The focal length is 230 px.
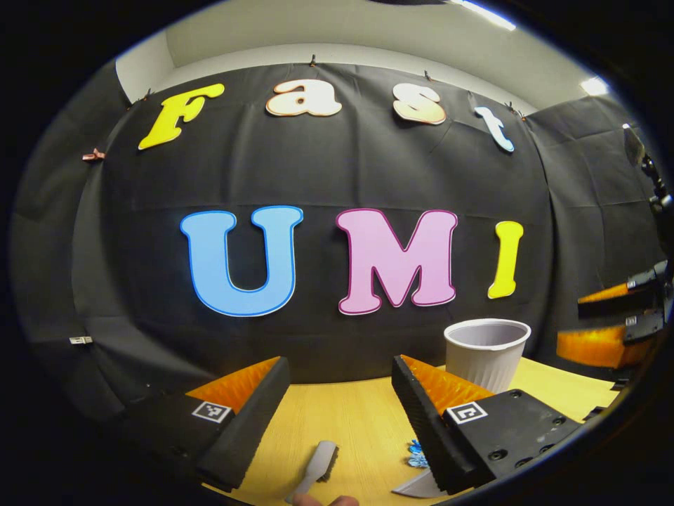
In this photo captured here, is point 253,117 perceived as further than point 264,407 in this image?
Yes

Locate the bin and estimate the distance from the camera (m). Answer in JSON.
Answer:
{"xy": [486, 351], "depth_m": 0.322}

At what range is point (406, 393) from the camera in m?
0.10

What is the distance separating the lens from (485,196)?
552mm

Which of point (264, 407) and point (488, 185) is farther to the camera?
point (488, 185)

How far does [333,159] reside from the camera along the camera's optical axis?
0.50 metres

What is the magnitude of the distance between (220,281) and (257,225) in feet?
0.57

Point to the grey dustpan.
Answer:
(414, 486)

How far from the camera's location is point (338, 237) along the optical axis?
20.07 inches

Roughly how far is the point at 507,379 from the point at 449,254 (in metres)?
0.40

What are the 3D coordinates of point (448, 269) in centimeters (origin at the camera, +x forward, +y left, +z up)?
(54.3, -29.7, -4.9)

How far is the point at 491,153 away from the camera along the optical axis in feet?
1.82

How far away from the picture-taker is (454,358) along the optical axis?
0.39m

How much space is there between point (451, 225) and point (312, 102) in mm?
543

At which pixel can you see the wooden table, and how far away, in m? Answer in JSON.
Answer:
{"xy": [342, 414], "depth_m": 0.444}

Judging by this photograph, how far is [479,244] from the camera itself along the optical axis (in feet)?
1.82

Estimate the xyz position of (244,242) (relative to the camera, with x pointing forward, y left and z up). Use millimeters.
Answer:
(481, 210, 29)

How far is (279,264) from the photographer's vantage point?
490mm

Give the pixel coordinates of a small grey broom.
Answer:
(318, 465)

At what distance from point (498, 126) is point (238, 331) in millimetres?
1175
